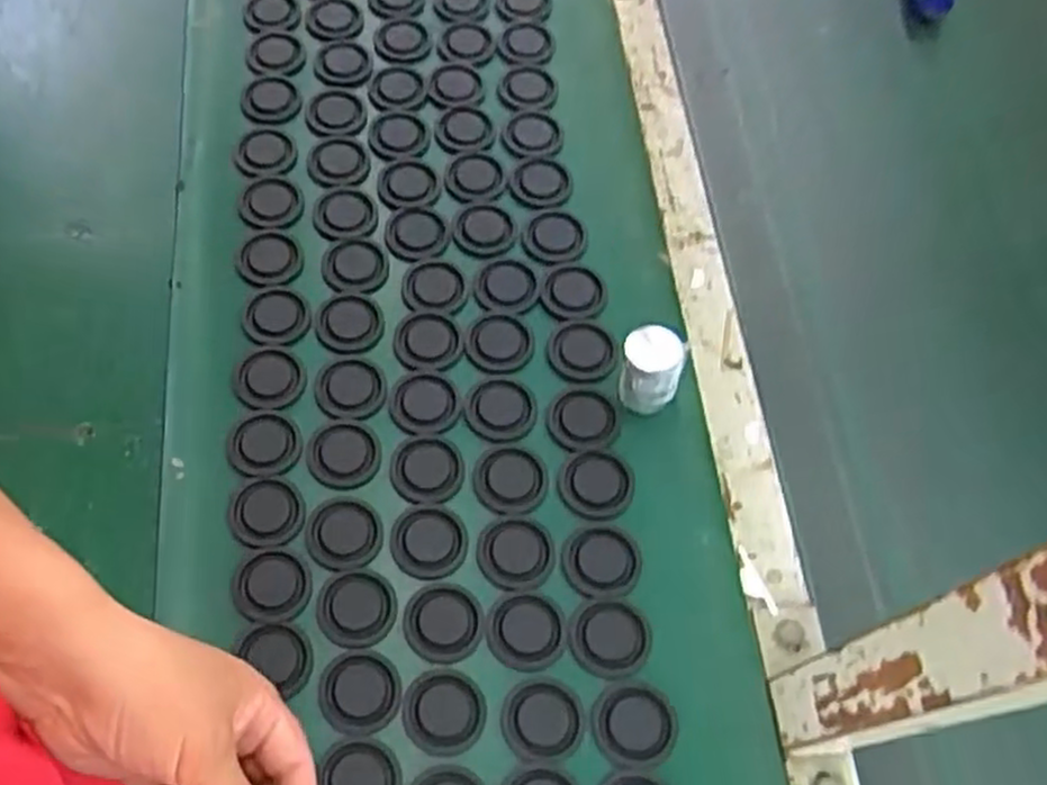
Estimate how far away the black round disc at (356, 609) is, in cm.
49.7
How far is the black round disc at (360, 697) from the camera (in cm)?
47.9
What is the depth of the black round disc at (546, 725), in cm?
47.3
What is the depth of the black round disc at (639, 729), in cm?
47.1
